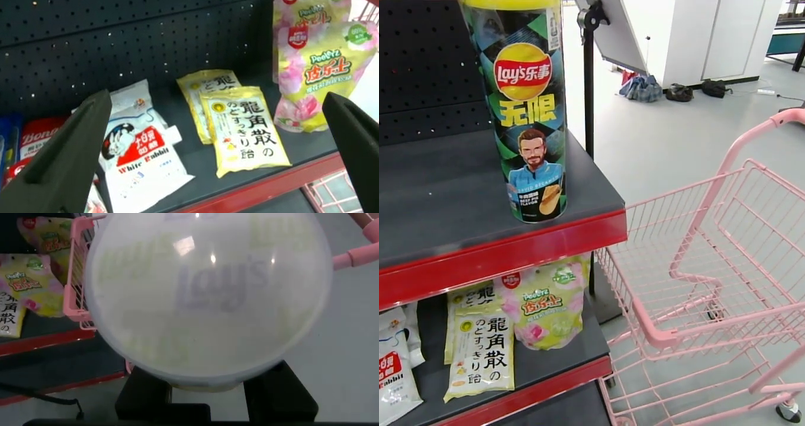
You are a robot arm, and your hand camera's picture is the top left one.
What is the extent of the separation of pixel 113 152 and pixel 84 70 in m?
0.181

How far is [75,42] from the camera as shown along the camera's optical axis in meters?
0.490

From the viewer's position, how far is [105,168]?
1.452 feet

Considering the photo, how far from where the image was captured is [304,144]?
501 mm

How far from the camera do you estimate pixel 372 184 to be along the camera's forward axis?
0.090 meters

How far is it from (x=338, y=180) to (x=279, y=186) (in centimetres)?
58.2

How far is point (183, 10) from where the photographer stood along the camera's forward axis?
51.7 centimetres

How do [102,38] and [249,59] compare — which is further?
[249,59]

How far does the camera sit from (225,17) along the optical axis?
0.557 m

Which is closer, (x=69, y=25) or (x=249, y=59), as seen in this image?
(x=69, y=25)

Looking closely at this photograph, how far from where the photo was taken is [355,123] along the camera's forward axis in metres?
0.103

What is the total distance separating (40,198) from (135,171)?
0.376m

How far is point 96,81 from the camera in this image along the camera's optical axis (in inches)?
21.92

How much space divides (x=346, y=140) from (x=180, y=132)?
42.6cm

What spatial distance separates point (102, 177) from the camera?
446 millimetres

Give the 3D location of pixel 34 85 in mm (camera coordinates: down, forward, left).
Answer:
(-38, 517, 286)

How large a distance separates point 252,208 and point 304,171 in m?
0.389

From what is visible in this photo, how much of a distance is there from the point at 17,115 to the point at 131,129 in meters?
0.241

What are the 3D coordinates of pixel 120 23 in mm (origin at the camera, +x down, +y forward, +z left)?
(-146, 496, 122)

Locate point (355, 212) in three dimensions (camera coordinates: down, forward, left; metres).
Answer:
(0.329, 0.828, -0.517)

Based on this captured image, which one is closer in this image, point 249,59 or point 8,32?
point 8,32
